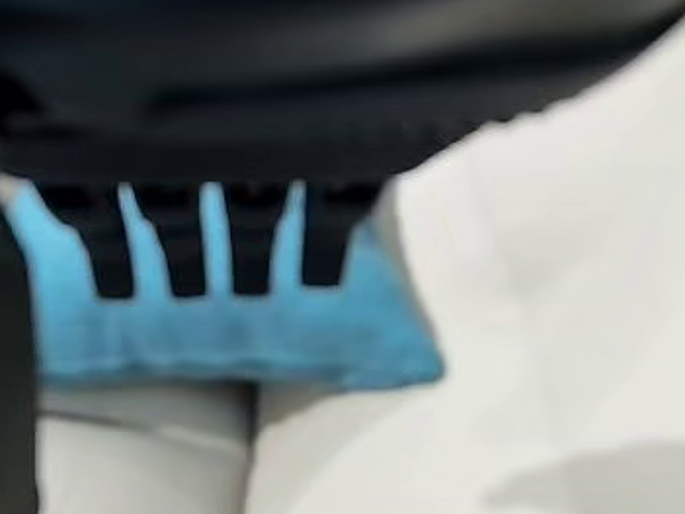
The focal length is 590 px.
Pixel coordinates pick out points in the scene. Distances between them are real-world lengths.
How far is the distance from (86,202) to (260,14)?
5.8cm

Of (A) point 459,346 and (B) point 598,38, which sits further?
(A) point 459,346

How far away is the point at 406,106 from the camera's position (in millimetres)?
66

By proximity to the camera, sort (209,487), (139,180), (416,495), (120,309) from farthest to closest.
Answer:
1. (209,487)
2. (120,309)
3. (416,495)
4. (139,180)

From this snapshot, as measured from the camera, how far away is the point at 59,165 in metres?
0.066

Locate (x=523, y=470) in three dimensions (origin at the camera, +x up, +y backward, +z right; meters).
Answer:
(-0.112, -0.321, 0.093)

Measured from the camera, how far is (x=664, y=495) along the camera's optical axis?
266 millimetres

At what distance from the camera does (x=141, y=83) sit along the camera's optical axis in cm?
5.5

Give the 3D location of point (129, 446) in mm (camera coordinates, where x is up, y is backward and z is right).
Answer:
(-168, -490, -188)

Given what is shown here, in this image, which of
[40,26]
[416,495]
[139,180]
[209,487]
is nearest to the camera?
[40,26]

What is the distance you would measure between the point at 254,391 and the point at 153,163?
0.506 metres

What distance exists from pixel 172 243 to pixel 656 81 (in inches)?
13.94

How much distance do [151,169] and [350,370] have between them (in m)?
0.336

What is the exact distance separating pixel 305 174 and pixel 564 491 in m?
0.274

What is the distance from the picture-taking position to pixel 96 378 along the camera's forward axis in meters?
0.434

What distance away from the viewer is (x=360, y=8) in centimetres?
5.3

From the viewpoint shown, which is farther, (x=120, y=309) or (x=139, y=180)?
(x=120, y=309)

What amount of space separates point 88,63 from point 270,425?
488 millimetres

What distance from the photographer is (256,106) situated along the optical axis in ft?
0.200

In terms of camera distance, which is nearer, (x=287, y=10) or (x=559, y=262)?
(x=287, y=10)

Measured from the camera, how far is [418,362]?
0.385 m

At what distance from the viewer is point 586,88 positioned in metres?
0.072

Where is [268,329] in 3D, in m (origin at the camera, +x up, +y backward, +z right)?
(-0.051, -0.407, -0.052)
